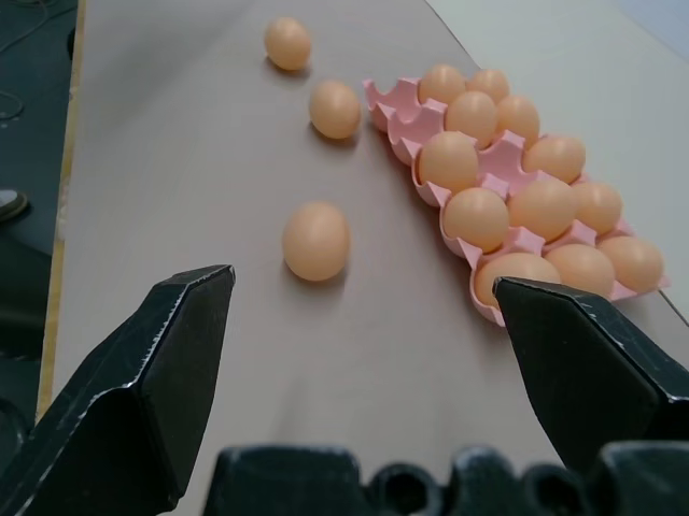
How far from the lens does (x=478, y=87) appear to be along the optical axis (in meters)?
0.355

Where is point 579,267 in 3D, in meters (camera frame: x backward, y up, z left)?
(-0.240, -0.006, -0.136)

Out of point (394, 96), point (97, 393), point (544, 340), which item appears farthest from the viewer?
point (394, 96)

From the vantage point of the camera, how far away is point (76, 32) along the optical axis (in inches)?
14.48

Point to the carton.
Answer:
(392,109)

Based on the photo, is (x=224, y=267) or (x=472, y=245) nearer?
(x=224, y=267)

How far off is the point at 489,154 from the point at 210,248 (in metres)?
0.214

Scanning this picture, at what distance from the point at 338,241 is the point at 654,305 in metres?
0.229

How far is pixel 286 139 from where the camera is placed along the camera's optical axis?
32.1cm

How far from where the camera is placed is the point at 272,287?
238 mm

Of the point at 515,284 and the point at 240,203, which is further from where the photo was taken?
the point at 240,203

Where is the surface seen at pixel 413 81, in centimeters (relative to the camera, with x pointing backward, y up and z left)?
(-35.5, 14.7, -6.2)

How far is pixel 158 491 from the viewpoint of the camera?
0.064 metres

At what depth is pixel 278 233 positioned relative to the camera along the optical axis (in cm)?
26.3

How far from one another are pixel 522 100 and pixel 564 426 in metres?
0.318

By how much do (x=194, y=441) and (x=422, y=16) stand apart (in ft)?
1.853

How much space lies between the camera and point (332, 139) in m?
0.332

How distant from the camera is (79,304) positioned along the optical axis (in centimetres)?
21.4
